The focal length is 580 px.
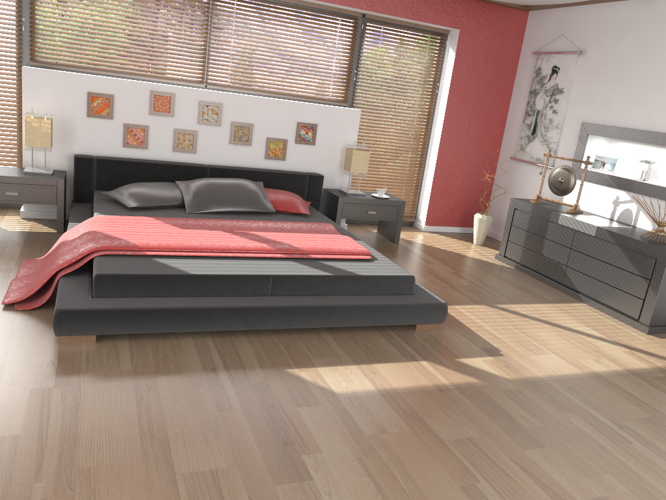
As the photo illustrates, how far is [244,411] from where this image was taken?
242 cm

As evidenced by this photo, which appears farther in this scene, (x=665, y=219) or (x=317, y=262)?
(x=665, y=219)

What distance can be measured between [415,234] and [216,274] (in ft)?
11.1

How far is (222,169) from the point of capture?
506 cm

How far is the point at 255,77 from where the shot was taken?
5394 mm

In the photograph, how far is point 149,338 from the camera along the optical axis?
2.95 m

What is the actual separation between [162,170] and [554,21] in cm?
406

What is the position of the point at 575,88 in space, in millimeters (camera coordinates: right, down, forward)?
(2289, -1517, 5436)

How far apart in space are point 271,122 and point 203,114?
0.62m

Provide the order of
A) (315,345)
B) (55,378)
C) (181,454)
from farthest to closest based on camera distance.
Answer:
(315,345), (55,378), (181,454)

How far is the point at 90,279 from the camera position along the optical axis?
10.2 feet

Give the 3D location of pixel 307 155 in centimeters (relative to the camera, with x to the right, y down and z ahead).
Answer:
(-24, -90, 551)

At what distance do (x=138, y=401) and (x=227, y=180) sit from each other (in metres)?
2.54

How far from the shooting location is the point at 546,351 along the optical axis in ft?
11.5

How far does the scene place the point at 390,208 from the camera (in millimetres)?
5505

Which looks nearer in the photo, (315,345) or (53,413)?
(53,413)

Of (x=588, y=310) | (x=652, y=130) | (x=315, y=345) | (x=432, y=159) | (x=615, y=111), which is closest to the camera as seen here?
(x=315, y=345)

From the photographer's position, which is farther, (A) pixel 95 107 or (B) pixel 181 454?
(A) pixel 95 107

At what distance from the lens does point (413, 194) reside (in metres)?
6.43

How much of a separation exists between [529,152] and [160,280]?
4.34 m

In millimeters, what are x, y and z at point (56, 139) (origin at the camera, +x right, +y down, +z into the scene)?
(-2241, -895, 4681)

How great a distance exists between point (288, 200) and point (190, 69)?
1.54m

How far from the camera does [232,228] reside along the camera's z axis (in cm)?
399
